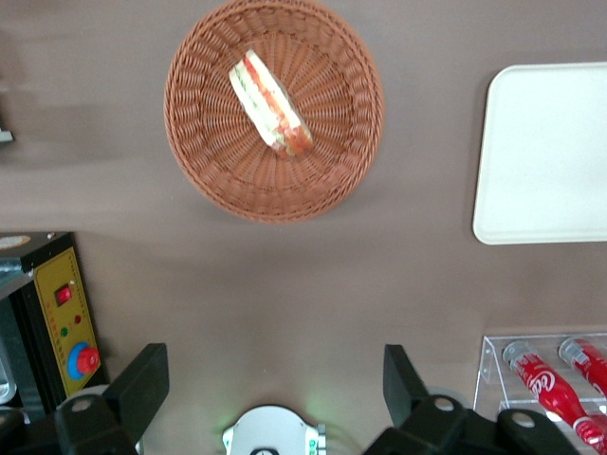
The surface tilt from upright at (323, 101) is 87 degrees.
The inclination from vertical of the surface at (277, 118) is 86 degrees.
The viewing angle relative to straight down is 17 degrees.
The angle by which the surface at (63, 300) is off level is 90 degrees.
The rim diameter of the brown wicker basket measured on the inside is 10.8 inches.
